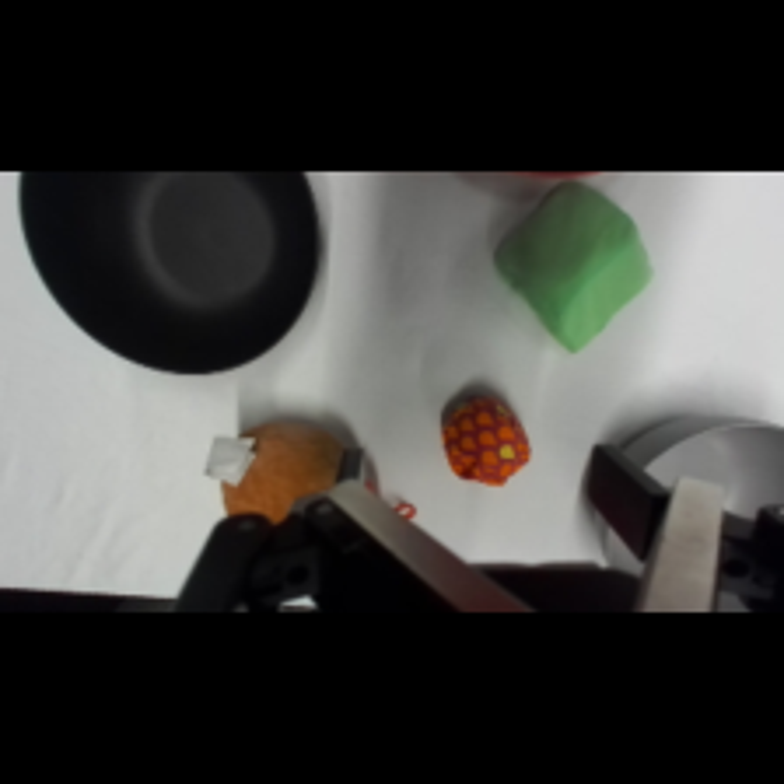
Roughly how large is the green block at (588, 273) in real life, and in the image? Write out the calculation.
Real span ≈ 9.8 cm
Edge pixels: (528, 213), (622, 307)
Apparent span = √((622 - 528)² + (307 - 213)²) = 133 px
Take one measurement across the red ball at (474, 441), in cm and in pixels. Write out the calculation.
Real span ≈ 6.1 cm
Edge pixels: (445, 456), (517, 420)
Apparent span = √((517 - 445)² + (456 - 420)²) = 80 px
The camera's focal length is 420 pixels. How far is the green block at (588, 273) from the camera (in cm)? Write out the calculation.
Depth = focal length × real span / apparent span = 420 × 9.8 / 133 = 30.9 cm
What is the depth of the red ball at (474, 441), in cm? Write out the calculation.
Depth = focal length × real span / apparent span = 420 × 6.1 / 80 = 32.0 cm
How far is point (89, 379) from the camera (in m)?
0.35
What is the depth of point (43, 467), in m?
0.37
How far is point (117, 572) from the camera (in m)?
0.40
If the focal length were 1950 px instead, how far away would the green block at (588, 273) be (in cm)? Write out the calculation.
Depth = focal length × real span / apparent span = 1950 × 9.8 / 133 = 143.7 cm
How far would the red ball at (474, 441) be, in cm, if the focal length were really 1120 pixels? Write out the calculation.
Depth = focal length × real span / apparent span = 1120 × 6.1 / 80 = 85.4 cm
